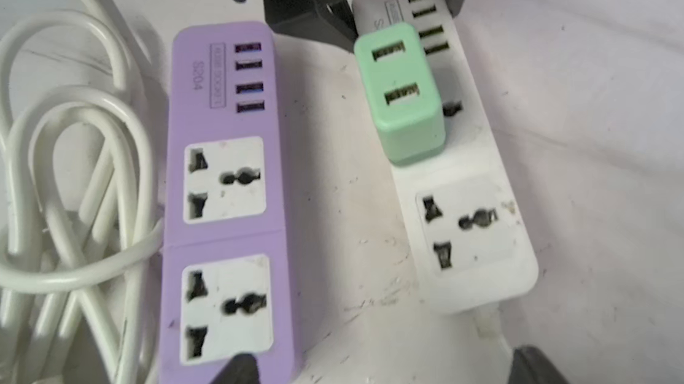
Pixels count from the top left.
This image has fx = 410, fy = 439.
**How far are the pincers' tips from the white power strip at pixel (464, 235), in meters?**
0.09 meters

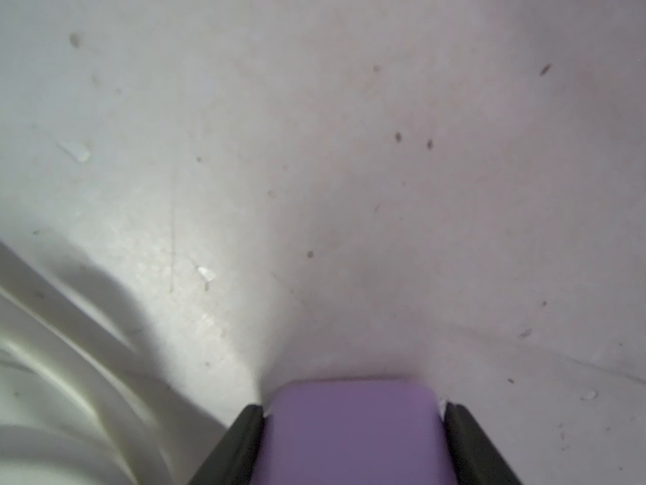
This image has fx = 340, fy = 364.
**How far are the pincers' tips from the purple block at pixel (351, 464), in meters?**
0.02 meters

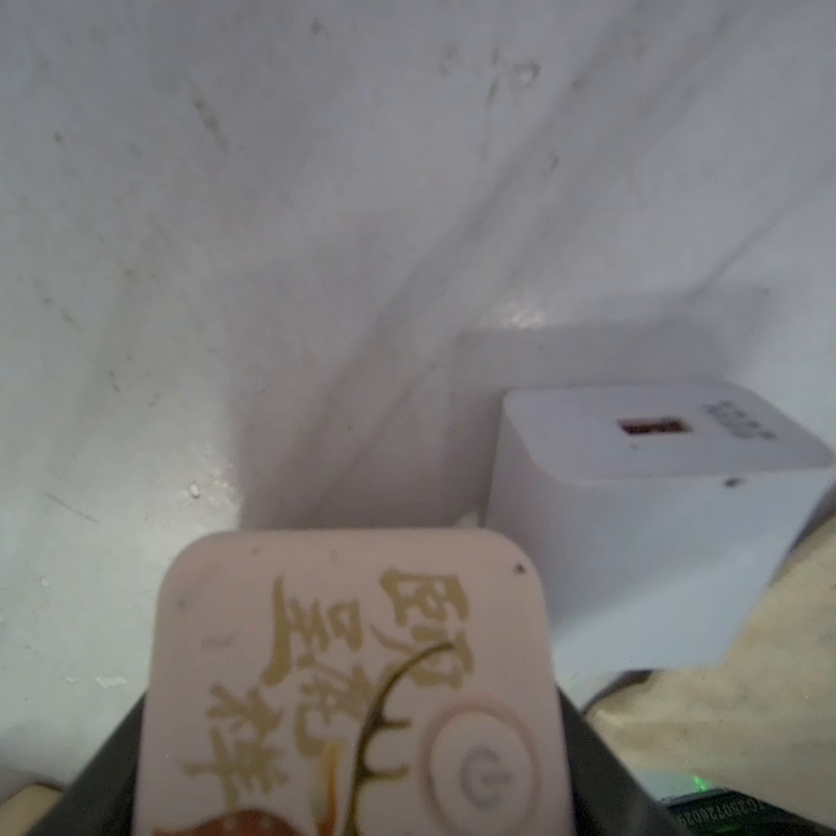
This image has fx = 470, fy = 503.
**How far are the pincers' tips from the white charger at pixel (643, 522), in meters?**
0.06 meters

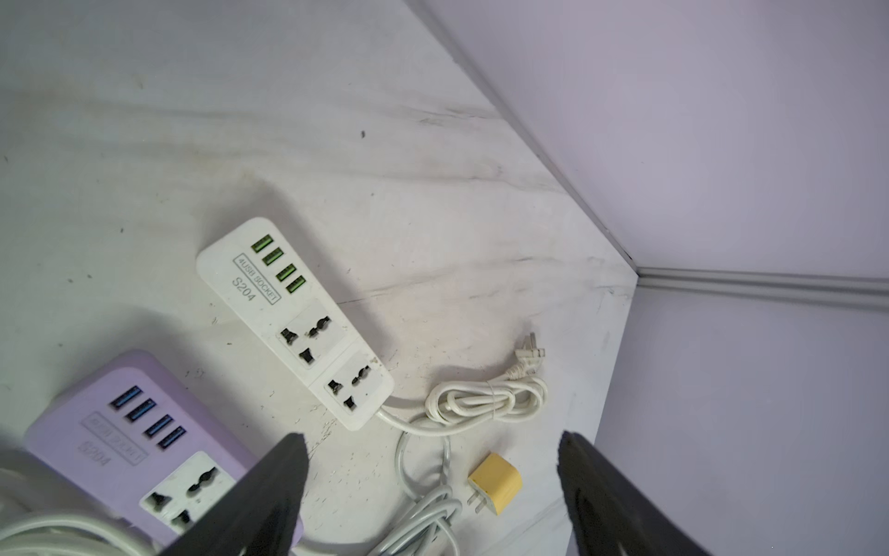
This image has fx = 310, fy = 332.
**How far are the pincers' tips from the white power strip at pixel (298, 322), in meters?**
0.15 meters

